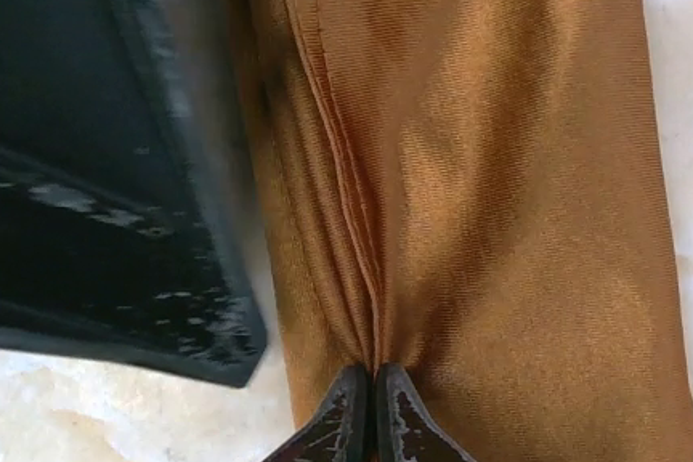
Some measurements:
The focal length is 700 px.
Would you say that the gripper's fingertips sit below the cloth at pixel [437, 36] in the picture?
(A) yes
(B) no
(A)

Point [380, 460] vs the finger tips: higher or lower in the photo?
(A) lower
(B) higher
(A)

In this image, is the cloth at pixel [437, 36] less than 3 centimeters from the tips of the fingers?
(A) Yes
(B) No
(B)

